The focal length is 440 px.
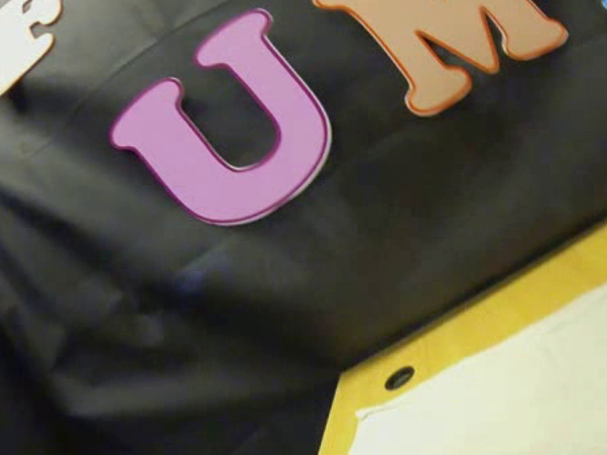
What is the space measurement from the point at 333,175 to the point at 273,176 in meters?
0.09

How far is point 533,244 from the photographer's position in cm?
65.3

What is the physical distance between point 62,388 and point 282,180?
624 mm

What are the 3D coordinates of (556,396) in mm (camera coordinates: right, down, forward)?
(230, 169, 313)

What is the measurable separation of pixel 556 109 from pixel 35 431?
1139 mm

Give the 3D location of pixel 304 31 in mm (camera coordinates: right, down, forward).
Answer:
(-13, -358, 623)

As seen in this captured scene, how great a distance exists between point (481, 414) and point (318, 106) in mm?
529

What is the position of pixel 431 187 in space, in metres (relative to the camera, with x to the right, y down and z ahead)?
(0.198, -0.077, 0.658)

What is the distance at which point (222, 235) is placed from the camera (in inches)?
27.15

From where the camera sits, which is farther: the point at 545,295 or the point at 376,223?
the point at 376,223

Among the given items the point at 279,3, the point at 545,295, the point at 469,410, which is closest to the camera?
the point at 469,410

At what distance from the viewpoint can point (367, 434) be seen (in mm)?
481

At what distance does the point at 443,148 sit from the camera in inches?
25.32

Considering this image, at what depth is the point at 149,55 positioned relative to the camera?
0.65m

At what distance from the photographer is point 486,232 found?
2.171 feet

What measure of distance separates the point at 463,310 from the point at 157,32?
2.472 ft

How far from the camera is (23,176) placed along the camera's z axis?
26.43 inches

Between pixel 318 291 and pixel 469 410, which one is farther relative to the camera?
pixel 318 291

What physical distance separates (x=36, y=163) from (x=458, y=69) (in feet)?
2.40

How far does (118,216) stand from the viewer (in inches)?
26.89

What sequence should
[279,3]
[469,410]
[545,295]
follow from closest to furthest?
[469,410]
[545,295]
[279,3]

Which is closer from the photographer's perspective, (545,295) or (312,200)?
(545,295)

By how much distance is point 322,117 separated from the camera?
0.64 m
